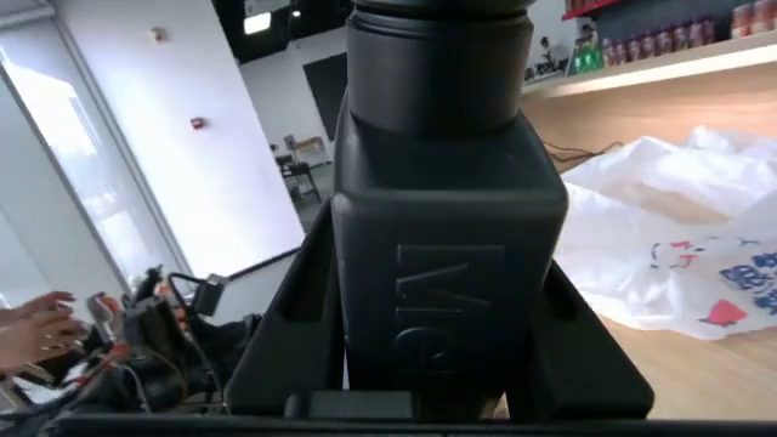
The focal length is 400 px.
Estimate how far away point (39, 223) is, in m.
1.80
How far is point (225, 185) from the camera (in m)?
2.98
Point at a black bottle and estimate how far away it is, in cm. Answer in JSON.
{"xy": [449, 202], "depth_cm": 5.9}
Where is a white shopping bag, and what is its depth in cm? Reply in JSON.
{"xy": [668, 248], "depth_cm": 30.8}
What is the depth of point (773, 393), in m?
0.29
